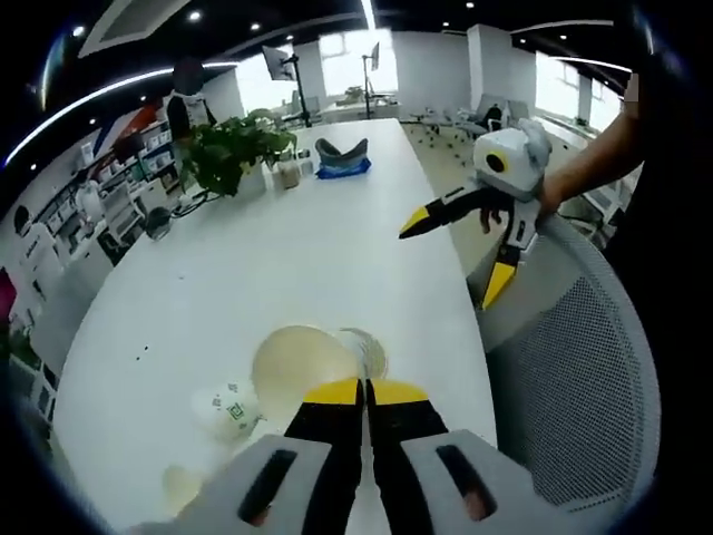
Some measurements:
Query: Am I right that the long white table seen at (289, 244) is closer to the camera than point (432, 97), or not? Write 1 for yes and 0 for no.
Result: 1
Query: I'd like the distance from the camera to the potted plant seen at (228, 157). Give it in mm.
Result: The potted plant seen at (228, 157) sits about 527 mm away.
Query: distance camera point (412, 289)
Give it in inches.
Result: The camera is 14.2 in from point (412, 289).
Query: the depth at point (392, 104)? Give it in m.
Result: I'd estimate 2.686 m.
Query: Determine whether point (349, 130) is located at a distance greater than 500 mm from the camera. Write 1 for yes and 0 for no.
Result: 1
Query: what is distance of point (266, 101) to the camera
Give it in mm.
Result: Point (266, 101) sits about 3953 mm away.
